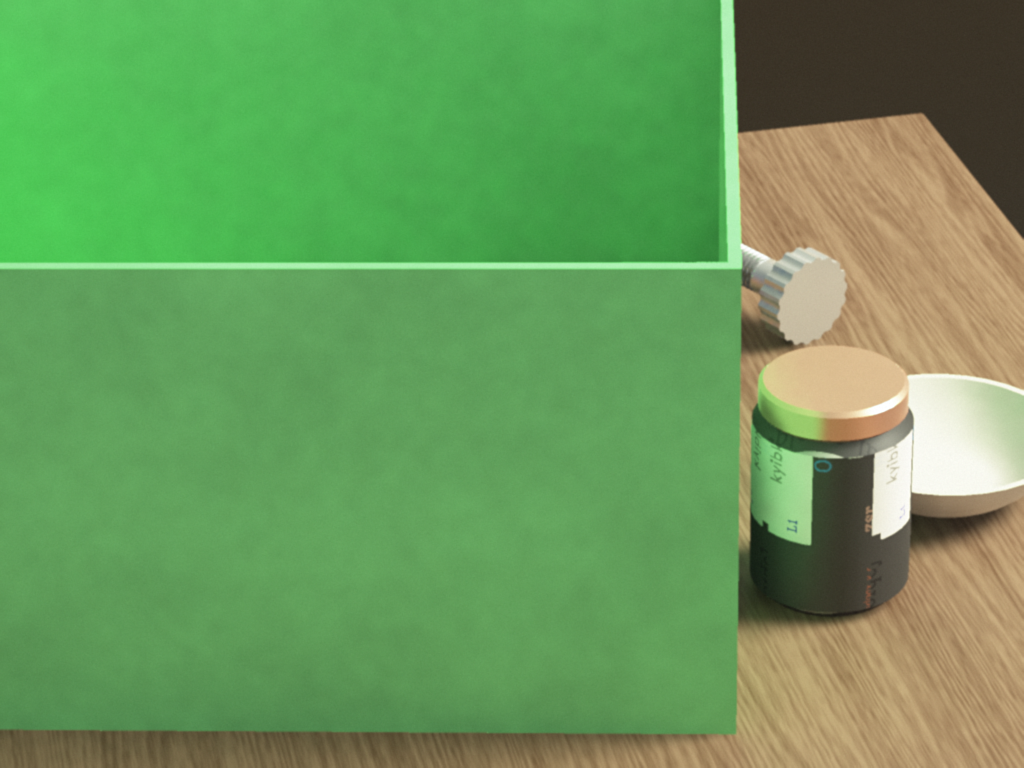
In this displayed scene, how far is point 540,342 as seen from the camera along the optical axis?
136.9cm

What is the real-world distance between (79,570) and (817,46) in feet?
9.855

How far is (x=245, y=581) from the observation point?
1.429 m

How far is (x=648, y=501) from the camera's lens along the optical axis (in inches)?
55.20

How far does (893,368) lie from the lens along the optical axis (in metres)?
1.518

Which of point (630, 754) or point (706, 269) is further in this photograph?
point (630, 754)

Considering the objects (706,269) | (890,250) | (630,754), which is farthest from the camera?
(890,250)

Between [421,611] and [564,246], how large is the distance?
11.82 inches

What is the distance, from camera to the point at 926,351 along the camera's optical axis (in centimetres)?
175.6

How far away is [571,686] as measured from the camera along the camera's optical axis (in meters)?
1.446

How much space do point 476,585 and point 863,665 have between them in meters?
0.188

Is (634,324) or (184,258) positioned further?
(184,258)

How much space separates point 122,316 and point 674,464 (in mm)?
230

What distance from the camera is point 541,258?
168.0 centimetres

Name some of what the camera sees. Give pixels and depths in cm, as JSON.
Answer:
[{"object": "bolt", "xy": [795, 292], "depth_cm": 174.5}]

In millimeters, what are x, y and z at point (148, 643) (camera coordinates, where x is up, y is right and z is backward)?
(-109, -153, -1445)

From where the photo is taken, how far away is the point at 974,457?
1.650 meters

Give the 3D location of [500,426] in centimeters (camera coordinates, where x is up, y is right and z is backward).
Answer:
(-1.7, -0.5, -138.8)
